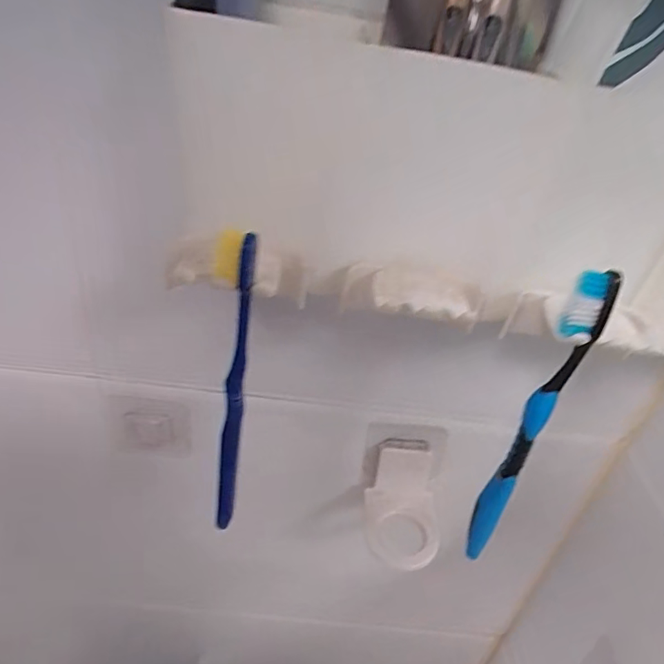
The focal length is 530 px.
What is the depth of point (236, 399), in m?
0.243
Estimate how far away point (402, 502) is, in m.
0.356
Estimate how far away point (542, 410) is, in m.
0.245
